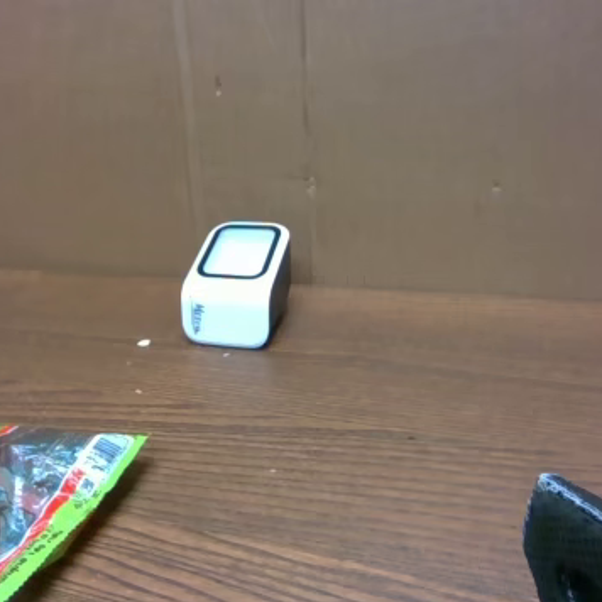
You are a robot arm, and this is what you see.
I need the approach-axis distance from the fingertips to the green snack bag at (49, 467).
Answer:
20.3 centimeters.
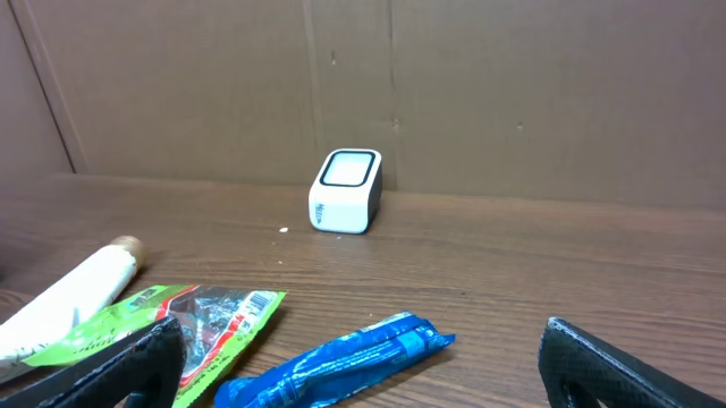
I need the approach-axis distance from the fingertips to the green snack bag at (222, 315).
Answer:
19.9 centimeters.
